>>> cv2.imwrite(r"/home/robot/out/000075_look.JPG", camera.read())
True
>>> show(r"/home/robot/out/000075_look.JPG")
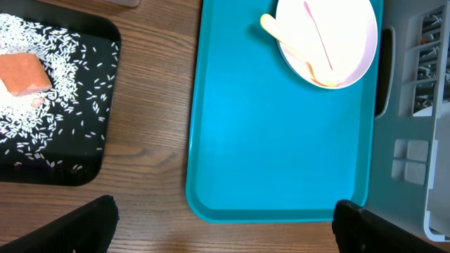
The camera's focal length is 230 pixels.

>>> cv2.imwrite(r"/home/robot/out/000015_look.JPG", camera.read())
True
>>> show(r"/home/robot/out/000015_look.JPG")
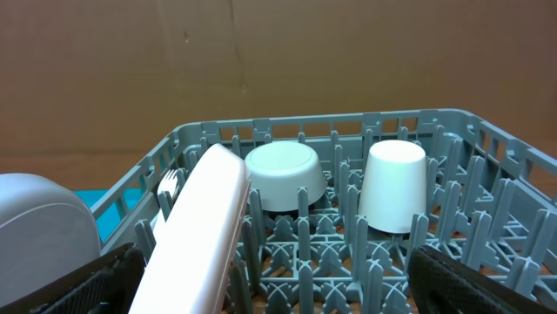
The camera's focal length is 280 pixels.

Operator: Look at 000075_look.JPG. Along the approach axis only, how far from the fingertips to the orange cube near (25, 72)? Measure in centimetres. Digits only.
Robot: 17.1
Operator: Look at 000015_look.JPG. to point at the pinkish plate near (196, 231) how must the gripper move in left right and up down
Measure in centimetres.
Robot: left by 2.7, up by 0.7
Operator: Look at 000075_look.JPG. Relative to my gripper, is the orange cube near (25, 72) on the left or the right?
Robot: left
